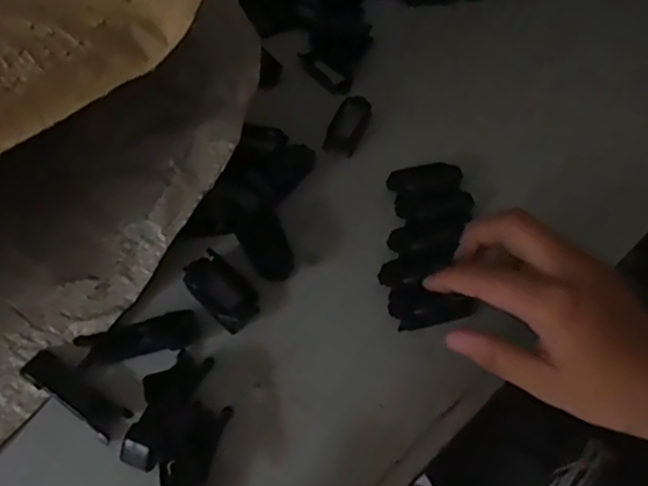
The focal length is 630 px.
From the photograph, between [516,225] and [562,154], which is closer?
[516,225]

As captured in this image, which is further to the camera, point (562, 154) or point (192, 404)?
point (562, 154)

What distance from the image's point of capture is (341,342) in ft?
1.196

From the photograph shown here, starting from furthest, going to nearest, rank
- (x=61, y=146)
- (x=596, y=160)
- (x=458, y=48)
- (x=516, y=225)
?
1. (x=458, y=48)
2. (x=596, y=160)
3. (x=61, y=146)
4. (x=516, y=225)

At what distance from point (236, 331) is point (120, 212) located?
0.106 metres

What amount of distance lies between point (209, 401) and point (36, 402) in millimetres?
96

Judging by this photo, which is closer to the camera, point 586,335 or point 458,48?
point 586,335

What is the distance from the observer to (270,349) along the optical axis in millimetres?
365

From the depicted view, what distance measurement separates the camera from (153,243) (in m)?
0.388

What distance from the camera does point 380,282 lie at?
37.8cm

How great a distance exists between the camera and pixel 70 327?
0.368 m

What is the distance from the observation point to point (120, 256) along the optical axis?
38.6 centimetres

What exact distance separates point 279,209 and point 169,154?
76 millimetres

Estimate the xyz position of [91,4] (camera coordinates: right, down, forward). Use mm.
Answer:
(-102, -105, 284)

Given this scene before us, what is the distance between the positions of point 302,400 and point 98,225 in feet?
0.552

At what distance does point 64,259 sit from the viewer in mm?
388

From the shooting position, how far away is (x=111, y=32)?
27.9 cm

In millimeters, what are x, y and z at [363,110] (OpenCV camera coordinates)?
(29, -96, 459)

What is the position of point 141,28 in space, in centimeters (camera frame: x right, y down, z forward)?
(-8.1, -9.5, 28.5)

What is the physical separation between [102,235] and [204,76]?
0.116 meters

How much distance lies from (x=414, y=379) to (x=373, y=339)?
33mm

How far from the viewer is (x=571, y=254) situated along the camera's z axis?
1.016ft

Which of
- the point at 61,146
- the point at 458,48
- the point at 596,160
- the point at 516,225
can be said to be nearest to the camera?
the point at 516,225
